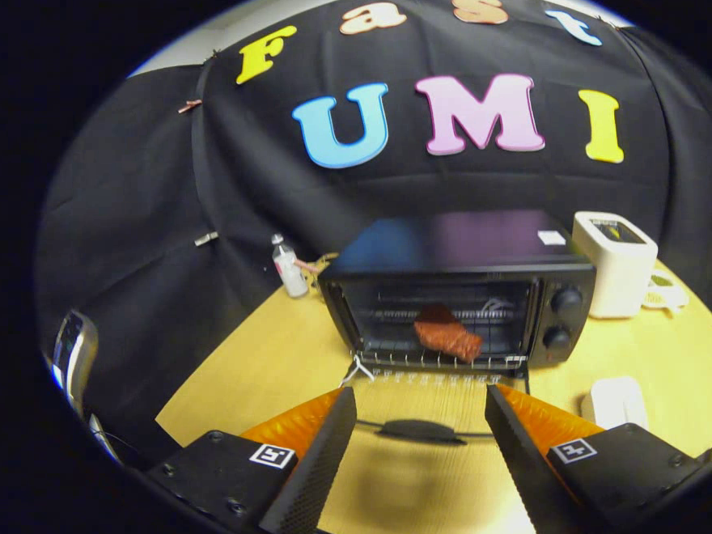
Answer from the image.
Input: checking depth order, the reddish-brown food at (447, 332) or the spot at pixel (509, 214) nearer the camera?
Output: The reddish-brown food at (447, 332)
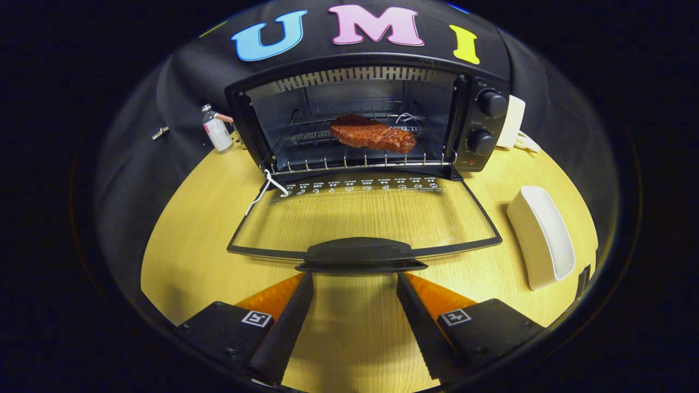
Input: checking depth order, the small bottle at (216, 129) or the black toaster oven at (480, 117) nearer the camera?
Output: The black toaster oven
